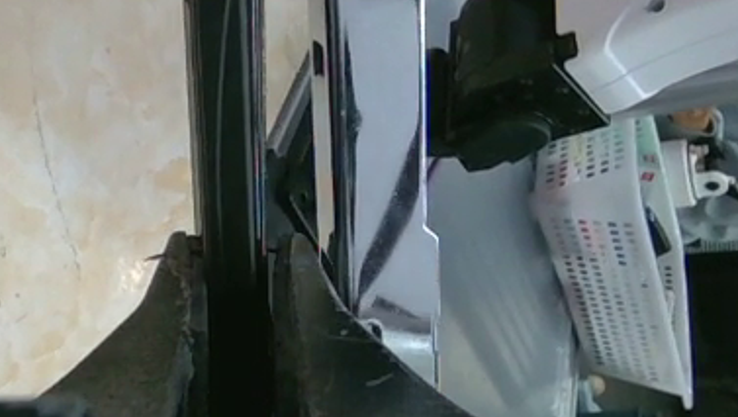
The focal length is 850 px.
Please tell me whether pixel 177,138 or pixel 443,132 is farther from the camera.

pixel 443,132

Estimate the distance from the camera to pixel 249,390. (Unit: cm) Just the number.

11.5

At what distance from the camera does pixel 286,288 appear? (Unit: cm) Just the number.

11.5

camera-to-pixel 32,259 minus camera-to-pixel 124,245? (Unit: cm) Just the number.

-4.6

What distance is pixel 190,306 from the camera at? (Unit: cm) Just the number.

10.7

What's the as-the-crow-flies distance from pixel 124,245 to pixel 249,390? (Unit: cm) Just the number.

23.0

